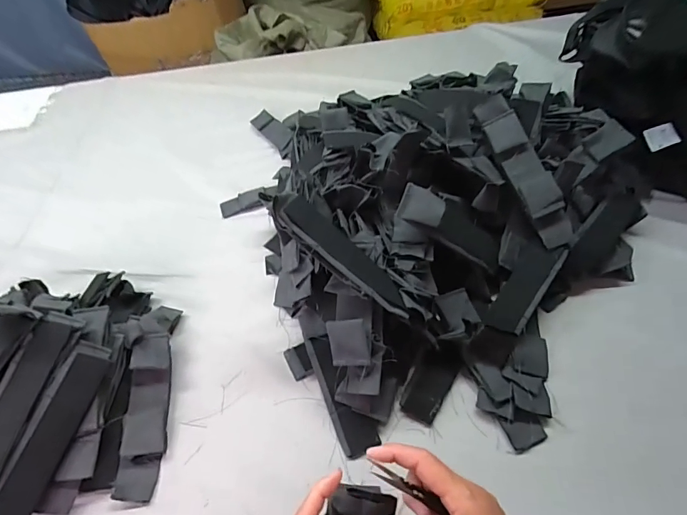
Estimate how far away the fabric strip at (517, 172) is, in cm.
54.1
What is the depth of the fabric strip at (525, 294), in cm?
52.2
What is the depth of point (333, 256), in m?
0.440
